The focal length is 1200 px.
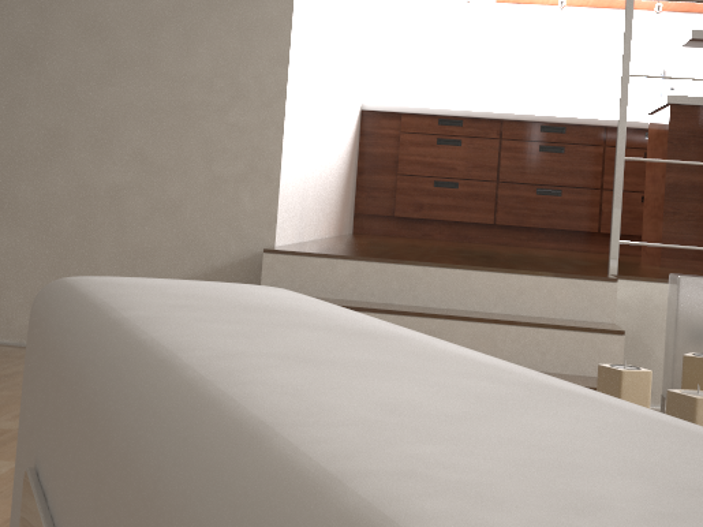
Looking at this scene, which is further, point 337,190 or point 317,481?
point 337,190

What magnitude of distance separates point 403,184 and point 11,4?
3.32 m

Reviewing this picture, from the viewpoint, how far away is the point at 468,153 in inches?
287

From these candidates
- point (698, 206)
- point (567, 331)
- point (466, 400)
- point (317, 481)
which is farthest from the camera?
point (698, 206)

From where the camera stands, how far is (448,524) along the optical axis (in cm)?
20

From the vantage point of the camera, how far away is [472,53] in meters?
7.88

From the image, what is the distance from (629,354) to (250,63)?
5.64 ft

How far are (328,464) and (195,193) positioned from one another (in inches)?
167

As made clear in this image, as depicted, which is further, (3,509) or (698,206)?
(698,206)

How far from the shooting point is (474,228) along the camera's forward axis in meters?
7.33

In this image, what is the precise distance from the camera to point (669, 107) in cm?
551

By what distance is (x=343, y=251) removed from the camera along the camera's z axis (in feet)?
14.6

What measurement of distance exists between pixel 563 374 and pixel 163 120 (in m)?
1.74

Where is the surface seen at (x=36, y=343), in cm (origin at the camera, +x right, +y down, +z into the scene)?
(-16, 4, 59)

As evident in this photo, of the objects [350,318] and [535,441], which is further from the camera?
[350,318]

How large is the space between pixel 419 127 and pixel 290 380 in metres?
7.03

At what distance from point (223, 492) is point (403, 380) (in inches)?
4.2

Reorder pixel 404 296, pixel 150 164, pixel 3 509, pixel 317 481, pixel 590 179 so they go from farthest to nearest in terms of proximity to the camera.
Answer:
pixel 590 179
pixel 150 164
pixel 404 296
pixel 3 509
pixel 317 481

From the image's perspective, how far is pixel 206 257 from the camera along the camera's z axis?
444 cm

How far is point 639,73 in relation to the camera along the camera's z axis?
25.5 feet

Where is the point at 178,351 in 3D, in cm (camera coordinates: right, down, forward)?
(-6, 3, 39)

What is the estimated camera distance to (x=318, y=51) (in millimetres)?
5165

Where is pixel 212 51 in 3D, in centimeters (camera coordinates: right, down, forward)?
(-52, -79, 441)
